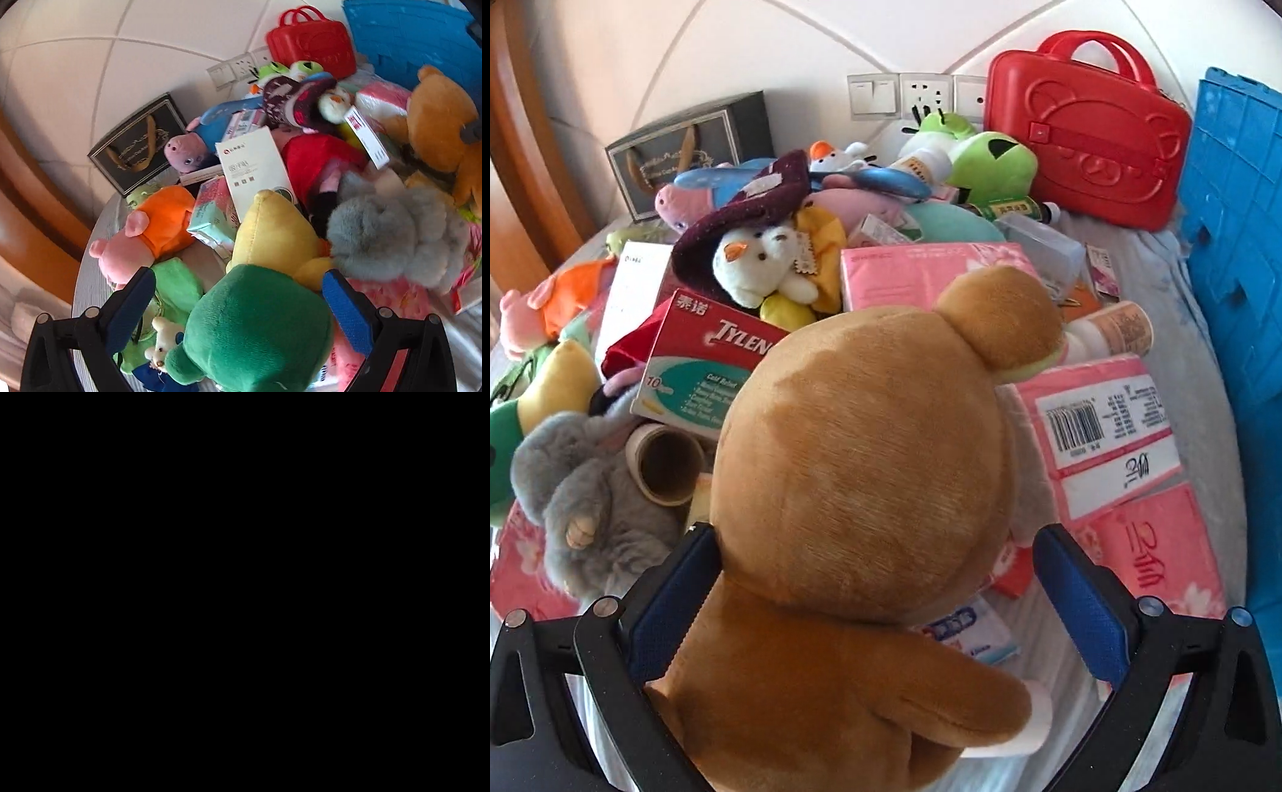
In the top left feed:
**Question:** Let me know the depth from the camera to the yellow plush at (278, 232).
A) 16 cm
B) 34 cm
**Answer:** A

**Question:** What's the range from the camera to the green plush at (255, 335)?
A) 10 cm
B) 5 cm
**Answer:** A

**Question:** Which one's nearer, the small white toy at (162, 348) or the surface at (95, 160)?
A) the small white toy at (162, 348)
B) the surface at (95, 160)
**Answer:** A

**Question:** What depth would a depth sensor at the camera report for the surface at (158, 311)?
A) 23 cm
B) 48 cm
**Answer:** A

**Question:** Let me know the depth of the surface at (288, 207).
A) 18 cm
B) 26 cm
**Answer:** A

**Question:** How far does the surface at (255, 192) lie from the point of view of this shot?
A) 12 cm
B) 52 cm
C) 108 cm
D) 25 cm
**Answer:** D

